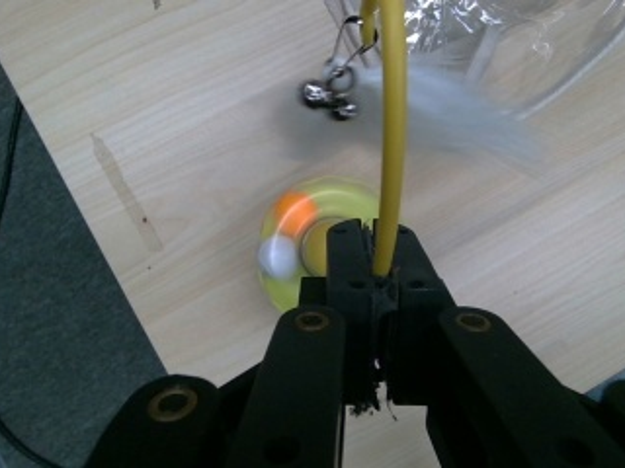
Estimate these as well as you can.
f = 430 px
The real-world distance between the grey feather located at (463, 117) and point (362, 252) is approximately 0.223 m.
As far as I can tell, the grey feather located at (463, 117) is 0.293 m from the camera.
Point (436, 71) sits 0.292 m from the camera.
A string stretched from point (389, 322) to point (436, 71) would measure 0.253 m.
From the lens, point (161, 262) is about 0.287 m away.
A straight line from point (456, 90) to point (538, 309) would be 0.164 m long.
For point (362, 252) versus point (389, 322), closer to the camera is point (389, 322).
The camera sees point (456, 90) at a depth of 0.292 m.
